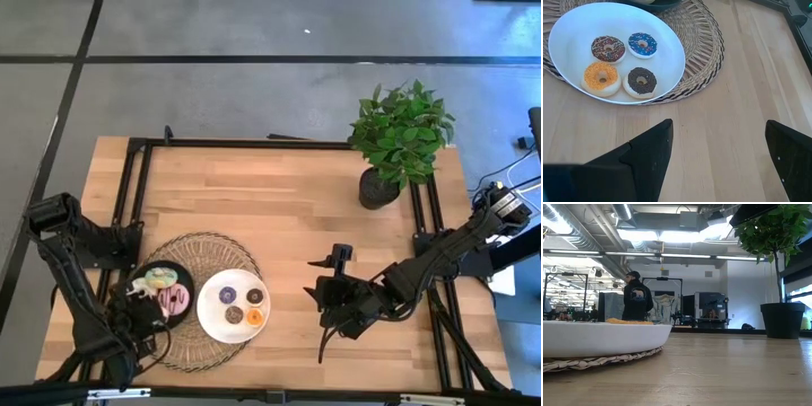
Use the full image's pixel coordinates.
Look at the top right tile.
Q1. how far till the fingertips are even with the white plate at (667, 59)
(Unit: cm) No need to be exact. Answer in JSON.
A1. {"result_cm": 24}

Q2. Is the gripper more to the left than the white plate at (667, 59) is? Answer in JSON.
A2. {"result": false}

